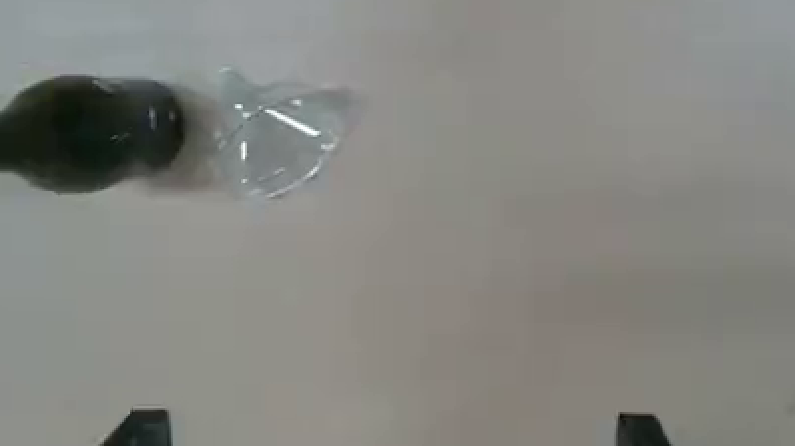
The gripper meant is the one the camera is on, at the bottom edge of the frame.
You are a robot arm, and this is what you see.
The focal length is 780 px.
<question>Suppose you drive the end effector forward by 83 cm. Would you still come up short of the bottle near (x=74, y=134)? True or false?</question>
<answer>false</answer>
<question>How far does the bottle near (x=74, y=134) sit to either side of the jaws? Answer in a sentence.</question>
<answer>Laterally, the bottle near (x=74, y=134) lies away from the gripper tips by 23.8 cm to the left.</answer>
<question>From the hand camera, give the bottle near (x=74, y=134)'s vertical offset from the gripper centerline. Answer in a sentence.</question>
<answer>According to the wrist camera, the bottle near (x=74, y=134) sits relative to the claw's center line at 3.3 cm up.</answer>
